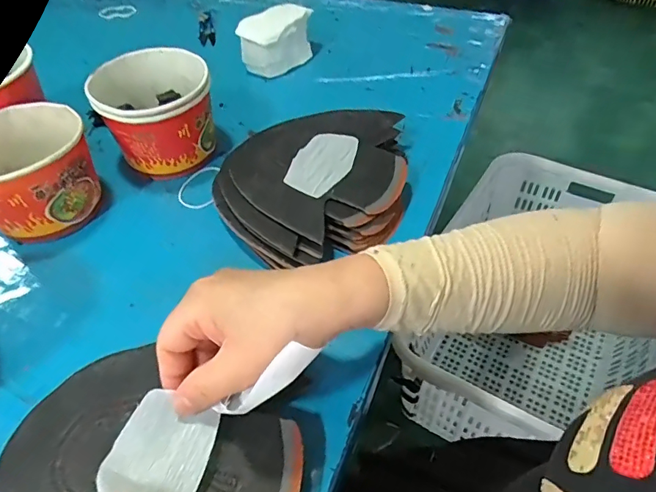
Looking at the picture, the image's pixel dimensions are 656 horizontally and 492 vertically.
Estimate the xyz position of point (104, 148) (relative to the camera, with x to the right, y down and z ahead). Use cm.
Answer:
(-26.0, -11.4, 53.9)

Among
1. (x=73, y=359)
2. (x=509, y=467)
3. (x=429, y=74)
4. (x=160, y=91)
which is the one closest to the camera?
(x=73, y=359)

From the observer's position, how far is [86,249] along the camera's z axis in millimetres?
431

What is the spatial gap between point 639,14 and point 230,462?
2.825 meters

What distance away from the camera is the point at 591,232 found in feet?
0.980

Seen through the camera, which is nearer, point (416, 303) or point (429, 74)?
point (416, 303)

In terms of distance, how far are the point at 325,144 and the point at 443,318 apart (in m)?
0.234

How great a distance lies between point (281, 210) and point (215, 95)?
281 mm

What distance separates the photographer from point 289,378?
240mm

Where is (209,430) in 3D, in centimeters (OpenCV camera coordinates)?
(-6.8, 10.6, 26.7)

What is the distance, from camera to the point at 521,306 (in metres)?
0.295

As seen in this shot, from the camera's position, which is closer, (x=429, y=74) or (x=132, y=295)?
(x=132, y=295)

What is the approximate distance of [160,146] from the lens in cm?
45.8

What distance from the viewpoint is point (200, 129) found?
473mm

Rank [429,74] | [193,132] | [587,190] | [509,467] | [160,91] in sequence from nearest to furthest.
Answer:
[509,467] → [193,132] → [160,91] → [429,74] → [587,190]

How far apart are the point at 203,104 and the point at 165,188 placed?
9.5 centimetres

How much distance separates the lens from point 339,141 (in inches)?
18.05

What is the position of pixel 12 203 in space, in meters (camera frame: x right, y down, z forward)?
(-0.266, -0.036, 0.391)

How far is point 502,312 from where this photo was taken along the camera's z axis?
0.296m

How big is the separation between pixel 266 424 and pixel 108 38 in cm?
73.7

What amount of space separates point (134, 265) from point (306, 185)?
0.172 metres

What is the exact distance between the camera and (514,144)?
1.762 metres
